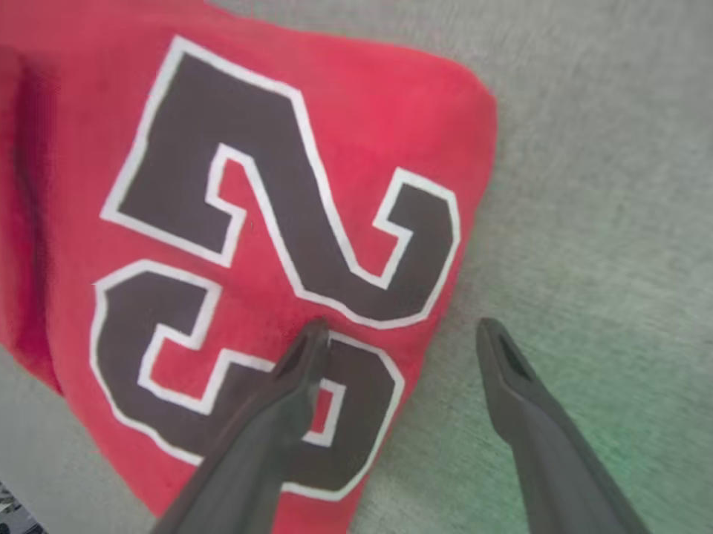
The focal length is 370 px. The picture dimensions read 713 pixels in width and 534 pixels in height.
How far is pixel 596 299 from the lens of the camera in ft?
0.312

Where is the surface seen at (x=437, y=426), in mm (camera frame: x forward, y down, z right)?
(108, 48, 24)

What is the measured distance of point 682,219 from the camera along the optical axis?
90mm

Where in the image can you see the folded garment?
(364, 110)

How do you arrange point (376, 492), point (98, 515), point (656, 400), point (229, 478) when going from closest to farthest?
point (229, 478) < point (656, 400) < point (376, 492) < point (98, 515)

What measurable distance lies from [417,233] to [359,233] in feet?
0.056

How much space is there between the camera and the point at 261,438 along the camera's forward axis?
71 millimetres

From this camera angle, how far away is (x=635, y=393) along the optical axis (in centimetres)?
9.0

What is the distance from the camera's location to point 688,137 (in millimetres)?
92

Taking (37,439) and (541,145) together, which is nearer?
(541,145)

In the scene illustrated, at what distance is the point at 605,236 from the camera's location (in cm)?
9.6

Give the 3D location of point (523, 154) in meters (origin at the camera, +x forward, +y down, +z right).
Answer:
(0.105, -0.034, 0.050)

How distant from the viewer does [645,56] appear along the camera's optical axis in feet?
0.322

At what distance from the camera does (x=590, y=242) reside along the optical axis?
0.318ft

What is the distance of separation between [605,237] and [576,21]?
0.229 ft

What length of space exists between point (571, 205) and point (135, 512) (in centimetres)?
19.9

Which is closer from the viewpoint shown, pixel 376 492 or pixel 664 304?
pixel 664 304

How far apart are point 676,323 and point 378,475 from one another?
9.7cm
